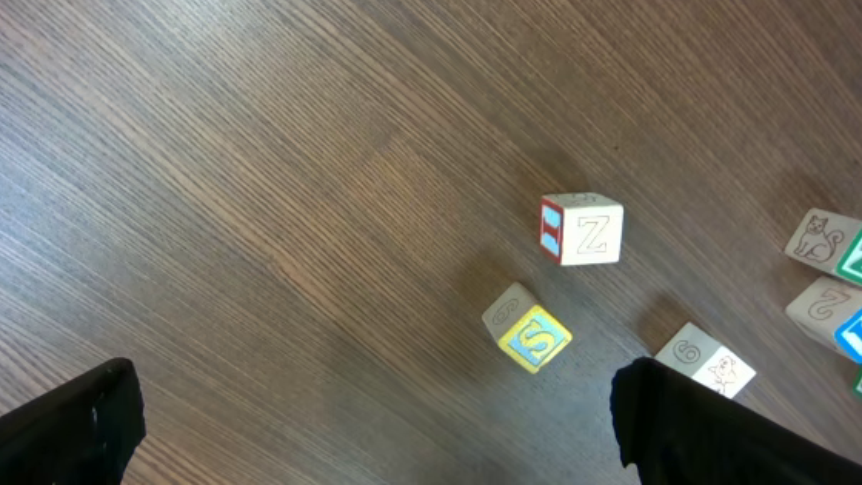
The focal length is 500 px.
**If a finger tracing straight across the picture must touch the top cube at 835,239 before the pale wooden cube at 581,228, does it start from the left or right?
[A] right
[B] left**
A

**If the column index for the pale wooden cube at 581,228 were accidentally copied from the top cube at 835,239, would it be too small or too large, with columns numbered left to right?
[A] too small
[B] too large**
B

